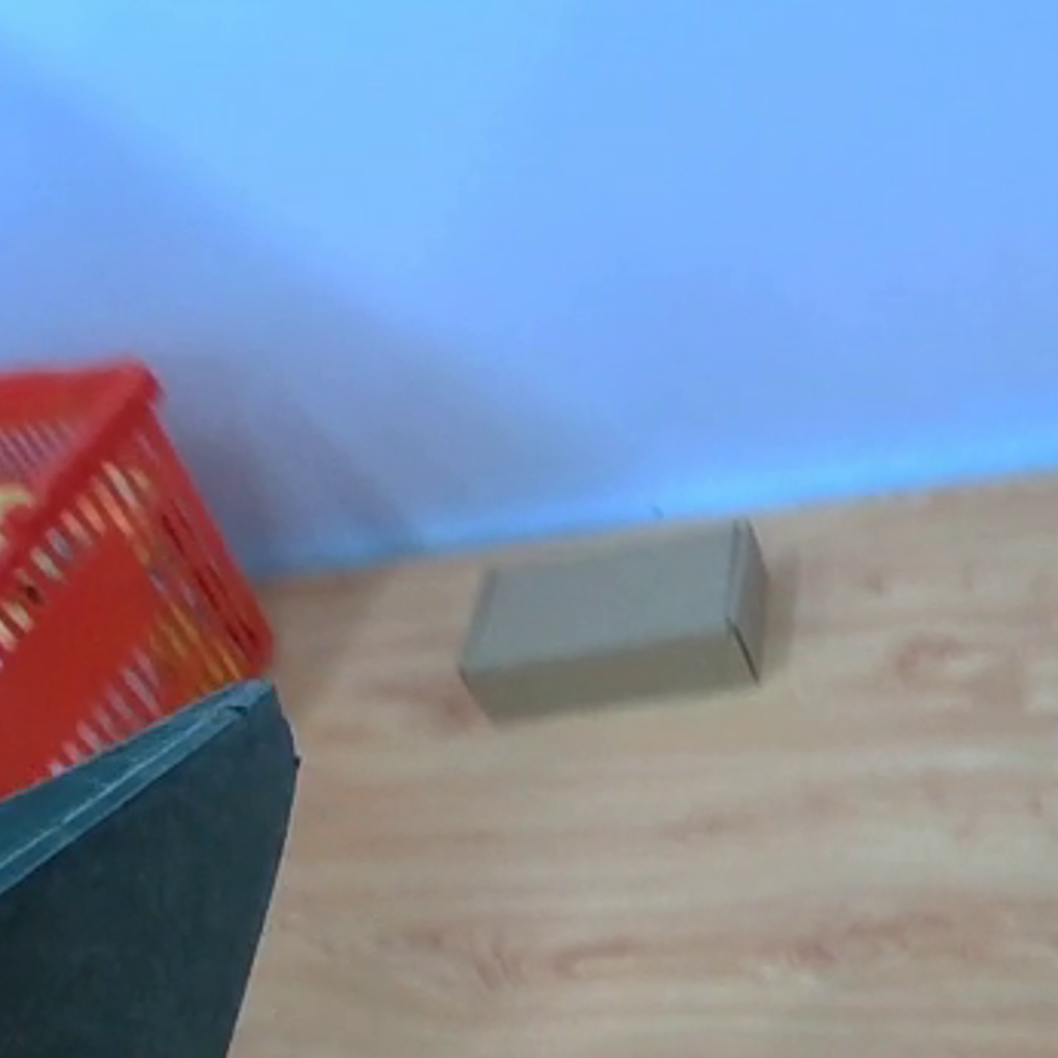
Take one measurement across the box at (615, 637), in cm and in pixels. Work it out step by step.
Real size ≈ 10.1 cm
Edge pixels: (601, 550), (626, 701)
Size in the image = √((626 - 601)² + (701 - 550)²) = 153 px
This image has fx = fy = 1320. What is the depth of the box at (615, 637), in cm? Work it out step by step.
Depth = focal length · real size / size in the image = 1320 · 10.1 / 153 = 87.1 cm
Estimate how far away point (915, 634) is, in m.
0.779
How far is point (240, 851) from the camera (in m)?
0.133
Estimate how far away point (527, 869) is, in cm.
74.9
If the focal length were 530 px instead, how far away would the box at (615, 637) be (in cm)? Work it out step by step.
Depth = focal length · real size / size in the image = 530 · 10.1 / 153 = 35.0 cm
